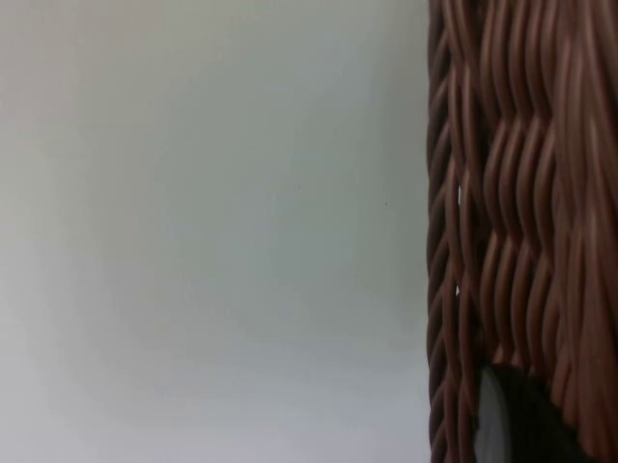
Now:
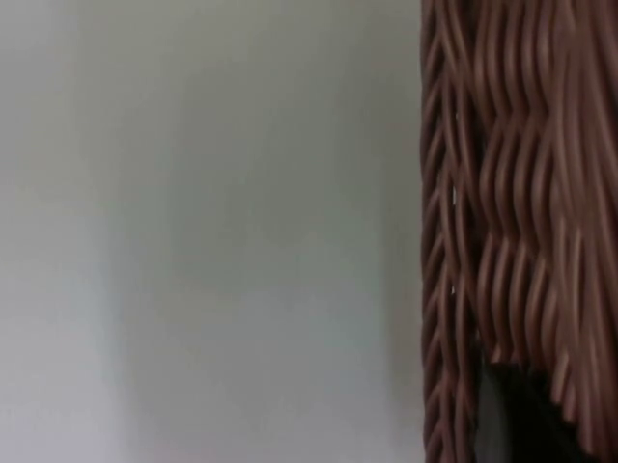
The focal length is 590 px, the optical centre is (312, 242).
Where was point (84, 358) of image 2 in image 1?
[276, 202]
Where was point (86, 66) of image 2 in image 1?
[311, 60]
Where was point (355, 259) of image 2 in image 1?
[422, 204]
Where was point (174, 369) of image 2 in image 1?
[316, 227]
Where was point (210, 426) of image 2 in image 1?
[327, 268]
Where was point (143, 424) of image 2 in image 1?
[295, 251]
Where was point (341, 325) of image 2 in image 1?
[408, 240]
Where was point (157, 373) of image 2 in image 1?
[308, 226]
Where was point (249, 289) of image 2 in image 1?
[362, 199]
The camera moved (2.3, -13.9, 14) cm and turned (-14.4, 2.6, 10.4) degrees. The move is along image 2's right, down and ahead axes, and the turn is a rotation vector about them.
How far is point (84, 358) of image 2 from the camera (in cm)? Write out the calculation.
In image 1: (276, 202)
Lens distortion: small
Without the rotation = (276, 202) rotated by (14.4, -2.6, -10.4) degrees = (226, 58)
Parallax in y = 58 - 358 = -300 px
Pixels from centre = 58 - 242 = -184 px
Depth = (focal length * move down - pixels from centre * move ahead) / parallax = (590 * (-13.9) - (-184) * 14) / (-300) = (-8201 - (-2576)) / (-300) = -5625 / (-300) = 18.8 cm
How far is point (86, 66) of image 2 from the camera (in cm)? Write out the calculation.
In image 1: (311, 60)
Lens distortion: small
Without the rotation = (311, 60) rotated by (14.4, -2.6, -10.4) degrees = (231, -114)
Parallax in y = -114 - 66 = -180 px
Pixels from centre = -114 - 242 = -356 px
Depth = (focal length * move down - pixels from centre * move ahead) / parallax = (590 * (-13.9) - (-356) * 14) / (-180) = (-8201 - (-4984)) / (-180) = -3217 / (-180) = 17.9 cm
